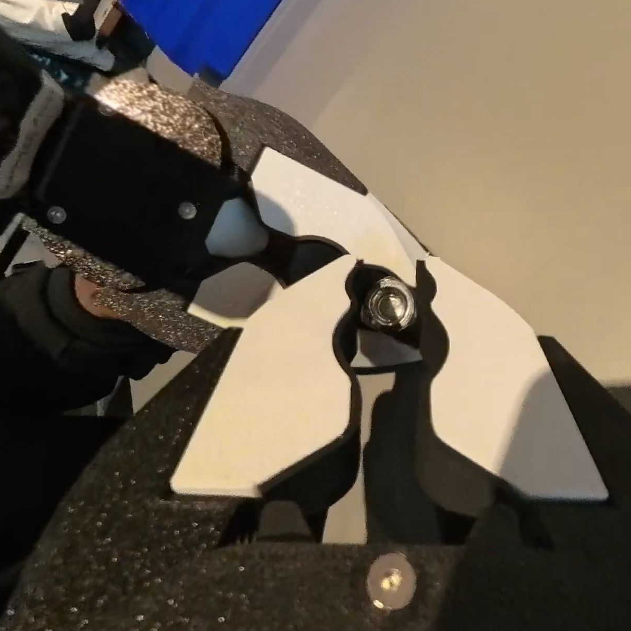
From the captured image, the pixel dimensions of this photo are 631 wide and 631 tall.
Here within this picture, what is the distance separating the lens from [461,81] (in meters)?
0.204

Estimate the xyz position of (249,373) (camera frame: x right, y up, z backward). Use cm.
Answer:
(-1.1, -1.1, -8.5)

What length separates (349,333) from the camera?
0.337ft

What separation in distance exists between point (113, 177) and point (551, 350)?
0.148 m

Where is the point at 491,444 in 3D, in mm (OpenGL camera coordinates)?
(29, -21, -66)

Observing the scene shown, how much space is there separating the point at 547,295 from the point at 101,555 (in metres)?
0.145

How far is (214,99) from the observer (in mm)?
153

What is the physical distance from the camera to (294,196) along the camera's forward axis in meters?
0.155

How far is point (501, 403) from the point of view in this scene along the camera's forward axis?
0.235 ft

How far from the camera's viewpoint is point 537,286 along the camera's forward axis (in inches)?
5.80

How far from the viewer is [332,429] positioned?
0.238 feet

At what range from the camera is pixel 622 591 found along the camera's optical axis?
4.4 cm

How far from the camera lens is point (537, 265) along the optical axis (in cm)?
14.9

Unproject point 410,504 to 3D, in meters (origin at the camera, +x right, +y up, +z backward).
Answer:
(0.039, -0.072, -0.163)
